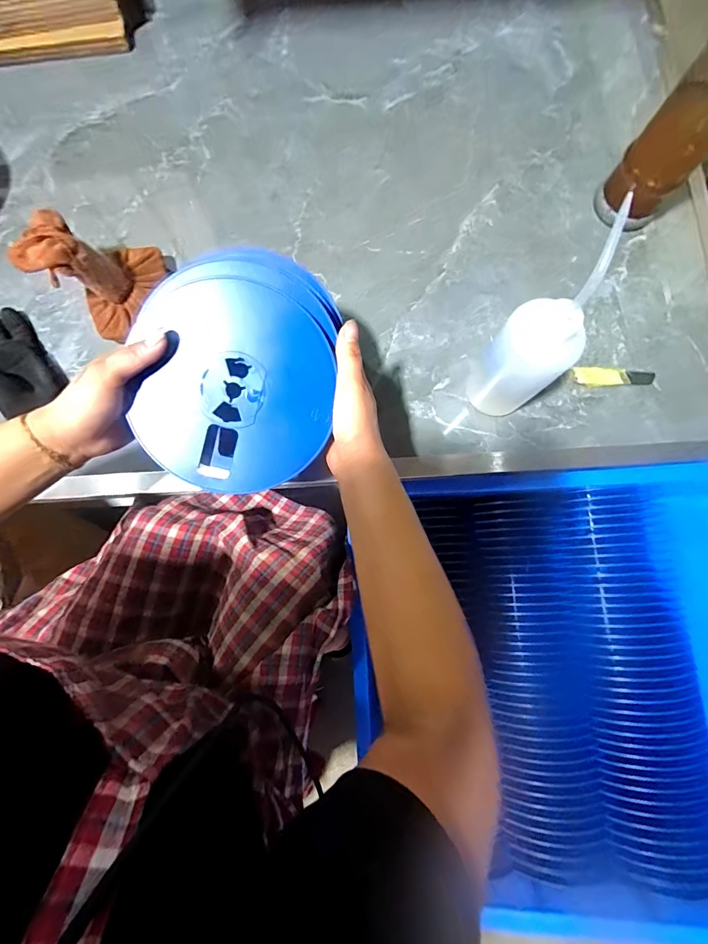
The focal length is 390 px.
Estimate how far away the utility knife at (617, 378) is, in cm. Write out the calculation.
Opposite edges: (571, 376), (655, 376)
Actual span across the line of sight ≈ 10.4 cm
Span in the image = 655 − 571 = 84 px
Distance = focal length × actual span ÷ span in the image = 390 × 10.4 ÷ 84 = 48.3 cm
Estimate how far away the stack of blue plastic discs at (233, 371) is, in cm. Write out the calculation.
Opposite edges: (235, 247), (235, 495)
Actual span across the line of sight ≈ 21.7 cm
Span in the image = 495 − 247 = 248 px
Distance = focal length × actual span ÷ span in the image = 390 × 21.7 ÷ 248 = 34.1 cm
